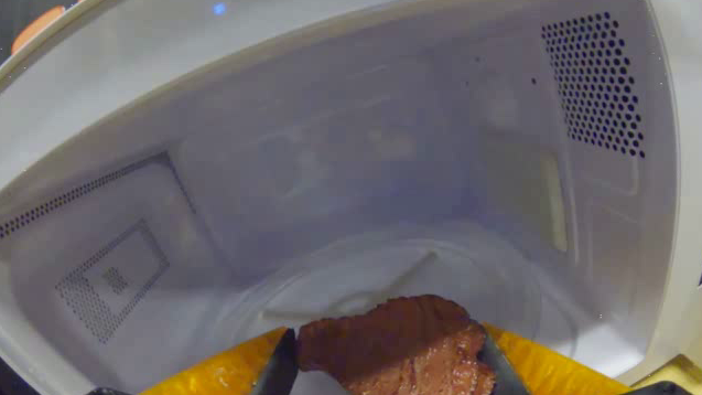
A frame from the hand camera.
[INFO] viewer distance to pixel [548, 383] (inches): 3.4
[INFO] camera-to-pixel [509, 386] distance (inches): 3.6
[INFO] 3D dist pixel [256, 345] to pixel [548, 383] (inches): 4.4
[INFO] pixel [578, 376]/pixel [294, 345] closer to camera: pixel [578, 376]
